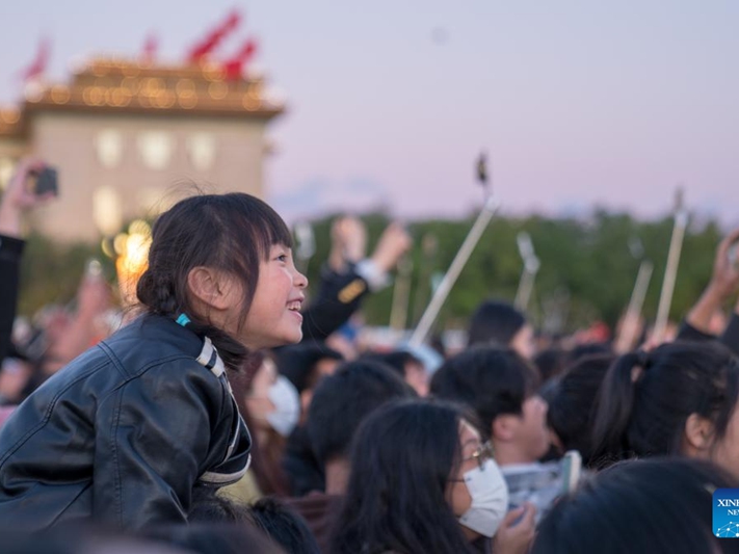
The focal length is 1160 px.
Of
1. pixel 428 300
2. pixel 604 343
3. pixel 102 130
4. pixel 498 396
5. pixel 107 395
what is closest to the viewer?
pixel 107 395

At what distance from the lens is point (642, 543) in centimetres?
150

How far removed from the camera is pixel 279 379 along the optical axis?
20.2 feet

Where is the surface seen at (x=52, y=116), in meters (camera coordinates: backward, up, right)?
(-64.21, 8.87, -17.58)

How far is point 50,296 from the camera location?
132ft

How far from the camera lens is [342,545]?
317 centimetres

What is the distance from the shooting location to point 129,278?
3002 millimetres

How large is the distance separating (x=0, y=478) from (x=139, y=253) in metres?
0.97

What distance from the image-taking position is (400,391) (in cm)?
422

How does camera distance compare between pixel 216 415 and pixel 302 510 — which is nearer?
pixel 216 415

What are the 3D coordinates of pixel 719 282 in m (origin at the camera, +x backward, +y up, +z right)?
(-5.09, -0.02, 1.53)

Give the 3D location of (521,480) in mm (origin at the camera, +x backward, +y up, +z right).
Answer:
(-4167, -731, 545)

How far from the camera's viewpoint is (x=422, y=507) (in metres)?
3.13

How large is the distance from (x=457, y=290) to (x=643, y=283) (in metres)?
12.6

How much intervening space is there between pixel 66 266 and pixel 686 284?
80.9ft

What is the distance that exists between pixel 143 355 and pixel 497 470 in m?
1.36

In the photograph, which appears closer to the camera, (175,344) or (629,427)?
(175,344)

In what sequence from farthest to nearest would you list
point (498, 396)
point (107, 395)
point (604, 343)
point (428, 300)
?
point (428, 300) > point (604, 343) > point (498, 396) > point (107, 395)

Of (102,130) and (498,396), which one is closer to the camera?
(498,396)

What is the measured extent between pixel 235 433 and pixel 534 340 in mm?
14150

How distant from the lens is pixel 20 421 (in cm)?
243

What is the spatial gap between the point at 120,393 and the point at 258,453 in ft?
7.00

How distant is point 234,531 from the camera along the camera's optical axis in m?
1.45
